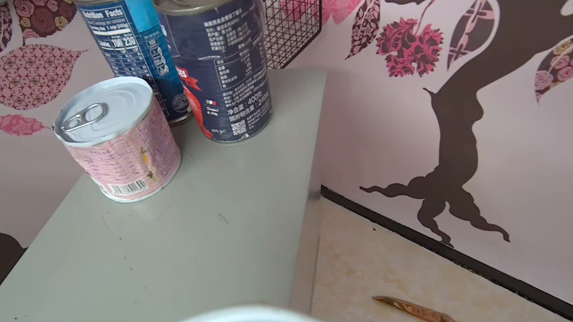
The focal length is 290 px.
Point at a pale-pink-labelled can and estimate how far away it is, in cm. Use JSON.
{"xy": [113, 130], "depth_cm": 19.8}
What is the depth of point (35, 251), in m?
0.224
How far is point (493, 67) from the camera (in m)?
0.351
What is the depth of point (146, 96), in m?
0.218
